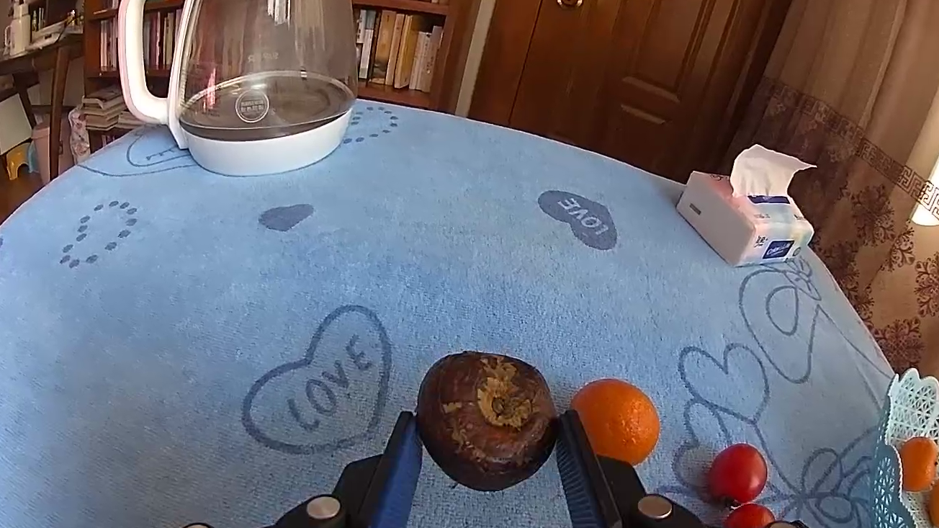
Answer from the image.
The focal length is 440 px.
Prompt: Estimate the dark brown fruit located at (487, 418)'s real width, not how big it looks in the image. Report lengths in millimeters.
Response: 38 mm

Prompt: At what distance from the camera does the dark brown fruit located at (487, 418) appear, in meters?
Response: 0.113 m

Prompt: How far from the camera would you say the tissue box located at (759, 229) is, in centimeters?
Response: 32.1 cm

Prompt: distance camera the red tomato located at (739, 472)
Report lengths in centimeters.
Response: 16.8 cm

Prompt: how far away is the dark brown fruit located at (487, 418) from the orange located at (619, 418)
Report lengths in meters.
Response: 0.072 m

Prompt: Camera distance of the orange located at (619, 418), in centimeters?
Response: 16.3 cm

